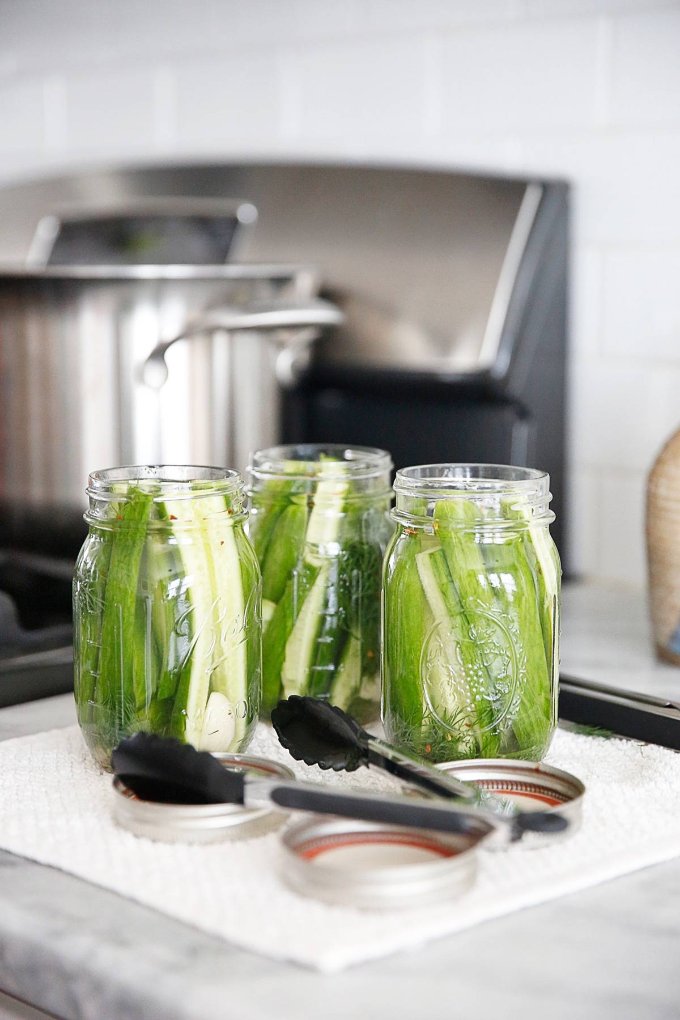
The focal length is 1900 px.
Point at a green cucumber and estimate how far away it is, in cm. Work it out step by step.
Pixel: (120, 616)
Edge pixels: (112, 743), (135, 485)
Apparent size = sqrt((135 - 112)^2 + (743 - 485)^2) = 259 px
Real size ≈ 11.2 cm
Depth = focal length * real size / apparent size = 1900 * 11.2 / 259 = 82.2 cm
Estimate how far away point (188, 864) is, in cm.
74.6
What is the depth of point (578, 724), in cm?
92.8
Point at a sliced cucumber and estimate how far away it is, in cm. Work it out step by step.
Pixel: (210, 616)
Edge pixels: (206, 496), (220, 749)
Apparent size = sqrt((220 - 206)^2 + (749 - 496)^2) = 253 px
Real size ≈ 11.1 cm
Depth = focal length * real size / apparent size = 1900 * 11.1 / 253 = 83.4 cm
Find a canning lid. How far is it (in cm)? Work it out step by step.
Pixel: (377, 862)
Edge pixels: (281, 858), (475, 866)
Apparent size = sqrt((475 - 281)^2 + (866 - 858)^2) = 194 px
Real size ≈ 7.4 cm
Depth = focal length * real size / apparent size = 1900 * 7.4 / 194 = 72.5 cm
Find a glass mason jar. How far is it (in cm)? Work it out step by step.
Pixel: (167, 611)
Edge pixels: (165, 466), (169, 735)
Apparent size = sqrt((169 - 165)^2 + (735 - 466)^2) = 269 px
Real size ≈ 11.8 cm
Depth = focal length * real size / apparent size = 1900 * 11.8 / 269 = 83.3 cm
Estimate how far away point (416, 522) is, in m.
0.848
